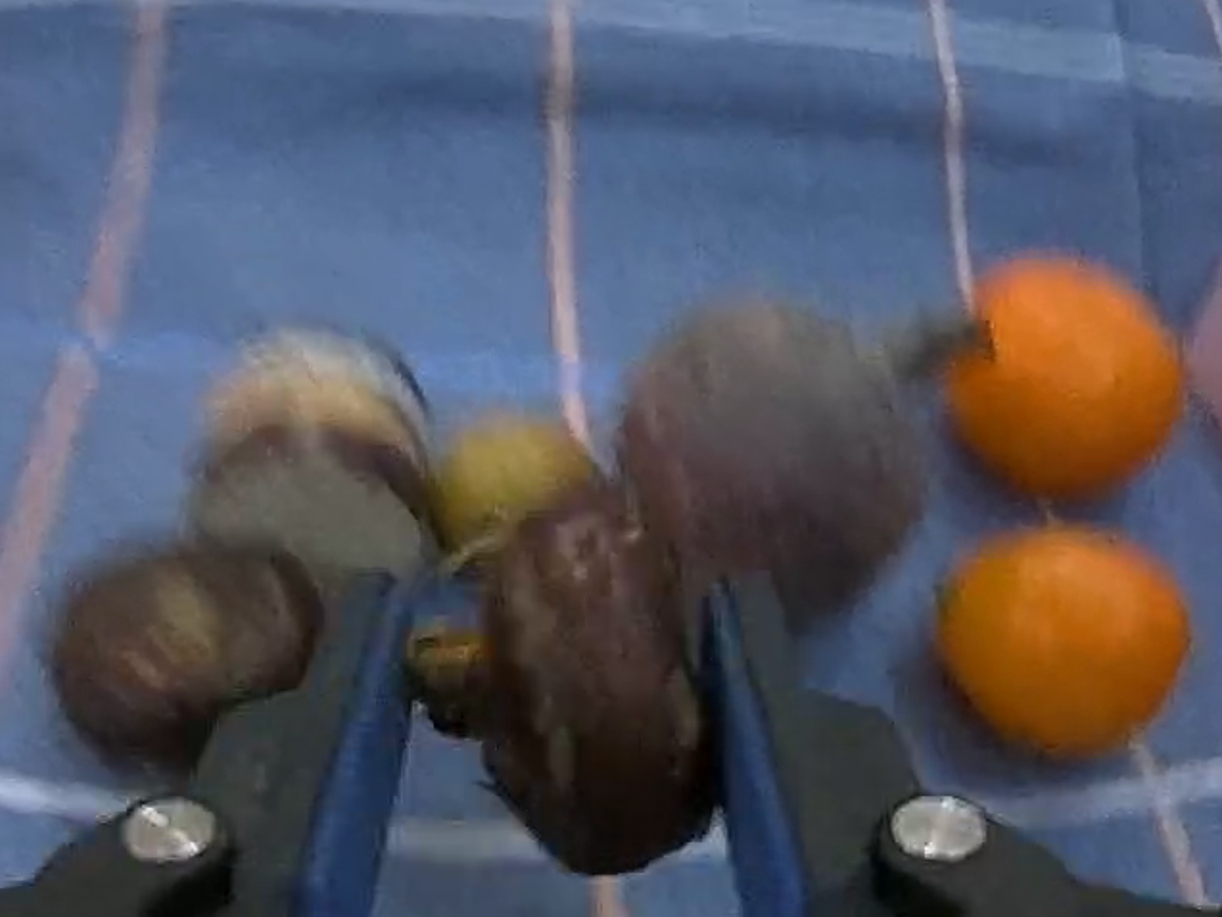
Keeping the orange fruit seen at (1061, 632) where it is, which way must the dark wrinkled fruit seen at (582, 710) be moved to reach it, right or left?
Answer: right
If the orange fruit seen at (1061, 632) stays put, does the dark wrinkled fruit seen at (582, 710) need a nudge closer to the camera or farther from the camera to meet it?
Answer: farther
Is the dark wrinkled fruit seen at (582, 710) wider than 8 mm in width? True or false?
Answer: True.
